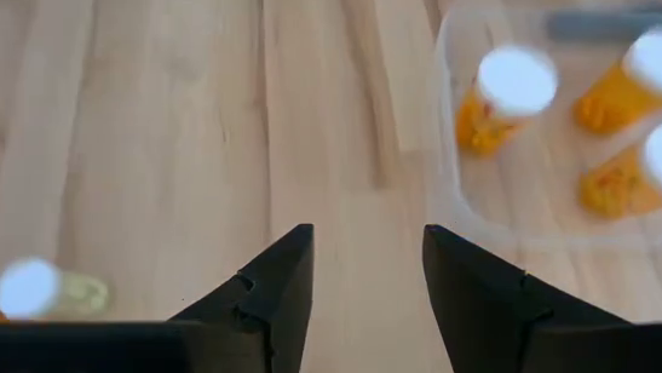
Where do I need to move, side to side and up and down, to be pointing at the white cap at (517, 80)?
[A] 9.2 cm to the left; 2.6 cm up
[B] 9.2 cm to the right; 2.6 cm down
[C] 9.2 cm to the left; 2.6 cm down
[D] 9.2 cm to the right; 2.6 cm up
[D] 9.2 cm to the right; 2.6 cm up
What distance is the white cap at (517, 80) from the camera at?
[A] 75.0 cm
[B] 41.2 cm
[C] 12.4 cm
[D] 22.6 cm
[D] 22.6 cm
